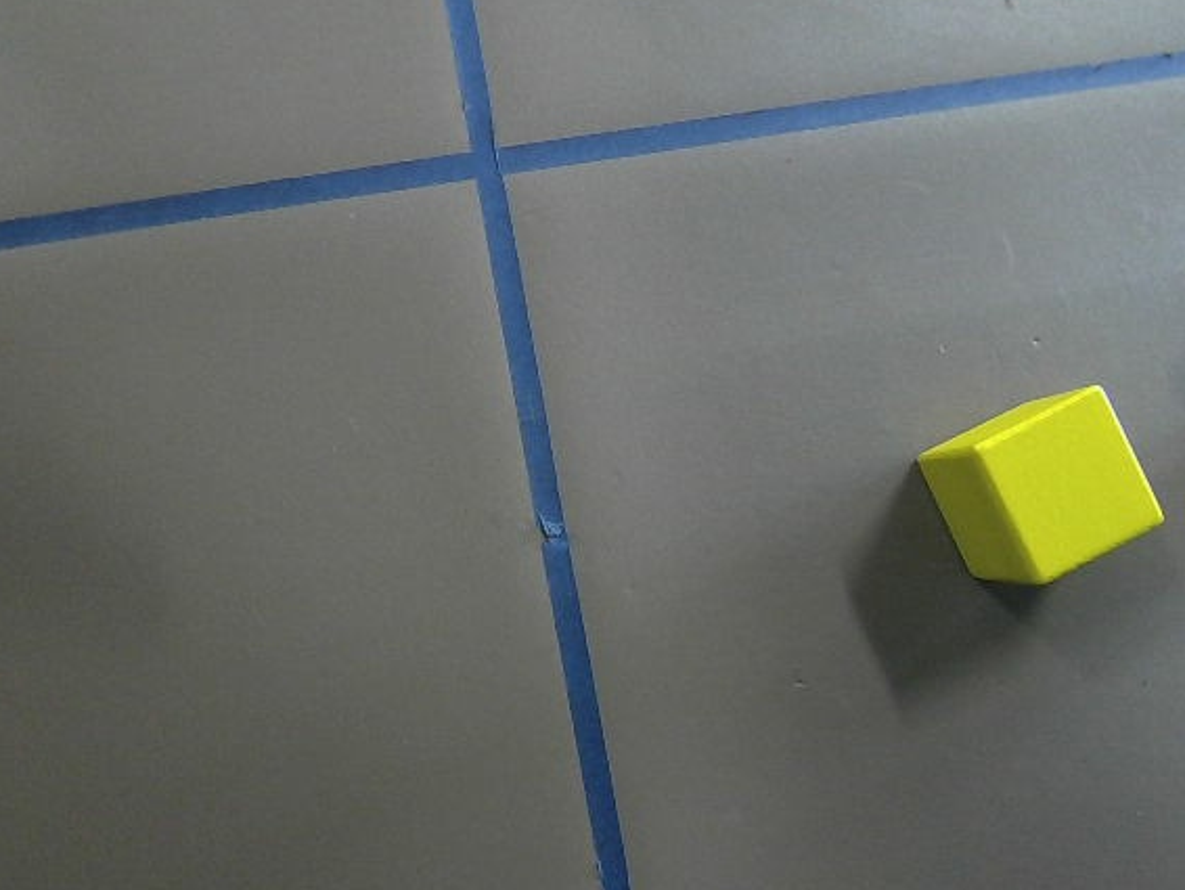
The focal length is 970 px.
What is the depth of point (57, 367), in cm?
33.2
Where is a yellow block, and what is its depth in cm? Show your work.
Position in the image: (1043, 486)
Edges: (954, 533), (1129, 447)
Size in the image = sqrt((1129 - 954)^2 + (533 - 447)^2) = 195 px
Real size: about 6.2 cm
Depth = focal length * real size / size in the image = 970 * 6.2 / 195 = 30.8 cm
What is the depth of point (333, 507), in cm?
33.8
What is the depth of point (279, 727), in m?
0.332
